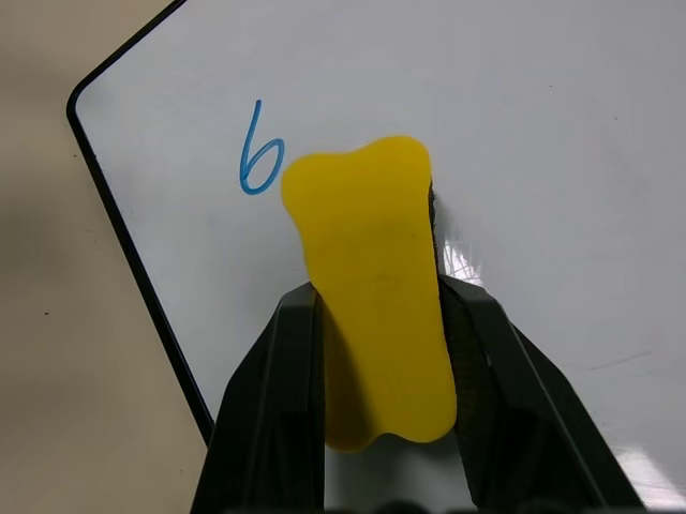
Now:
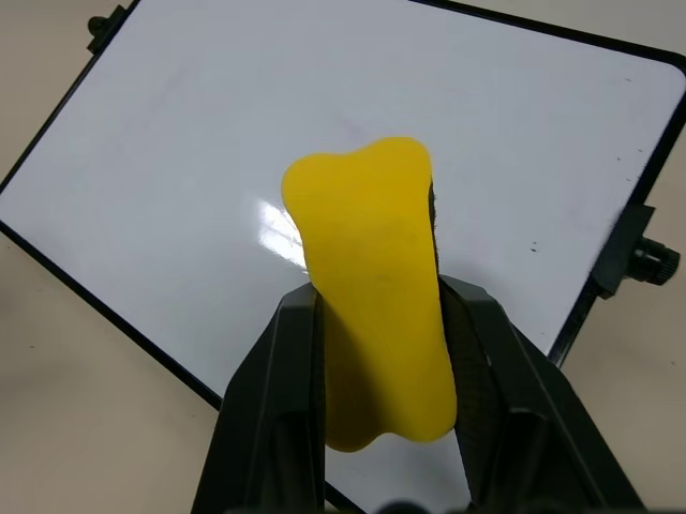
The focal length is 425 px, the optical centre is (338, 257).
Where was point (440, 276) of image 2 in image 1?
on the gripper
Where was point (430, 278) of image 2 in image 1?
moved
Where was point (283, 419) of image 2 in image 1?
on the gripper
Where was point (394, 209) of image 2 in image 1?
moved
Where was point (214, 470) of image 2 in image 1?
on the gripper
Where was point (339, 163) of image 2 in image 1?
moved
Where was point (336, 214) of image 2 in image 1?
moved
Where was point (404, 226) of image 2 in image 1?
moved
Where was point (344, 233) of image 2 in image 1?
moved
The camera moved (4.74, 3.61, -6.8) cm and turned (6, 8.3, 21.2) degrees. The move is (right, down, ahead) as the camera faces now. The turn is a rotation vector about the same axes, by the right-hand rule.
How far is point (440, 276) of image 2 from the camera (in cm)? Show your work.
Match in image 1: it moves with the camera, so can't triangulate
Depth by eye ≈ 9.6 cm
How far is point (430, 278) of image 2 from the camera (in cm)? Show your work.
Match in image 1: it moved, so can't triangulate
Depth by eye ≈ 8.4 cm
